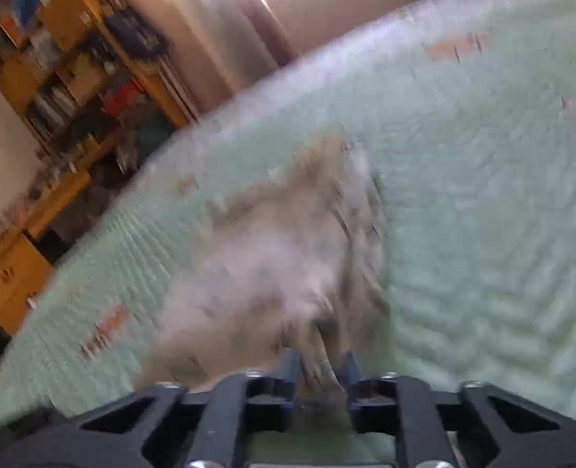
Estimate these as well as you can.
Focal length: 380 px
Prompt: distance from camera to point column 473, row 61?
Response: 419 mm.

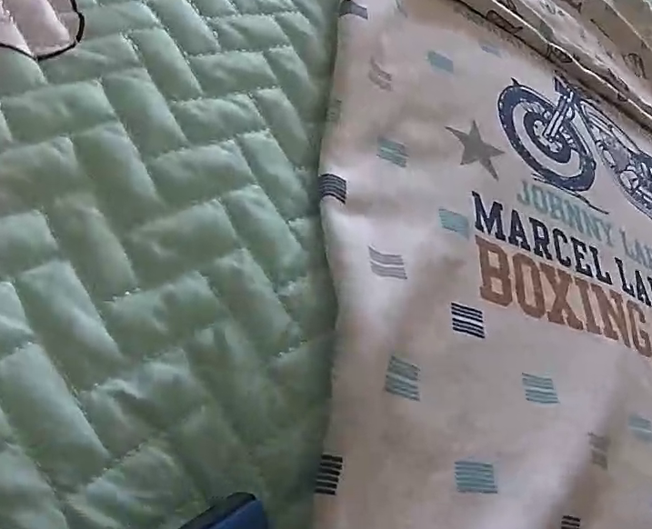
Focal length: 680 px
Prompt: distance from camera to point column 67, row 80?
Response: 170 mm.

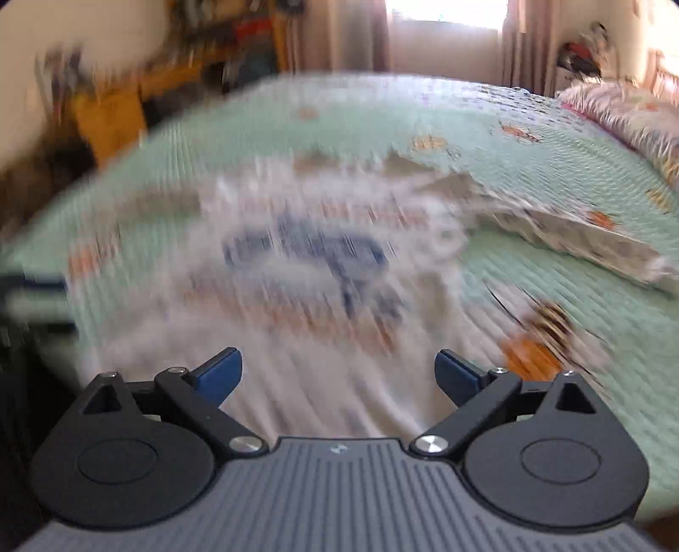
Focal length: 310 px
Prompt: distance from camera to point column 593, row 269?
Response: 276 mm.

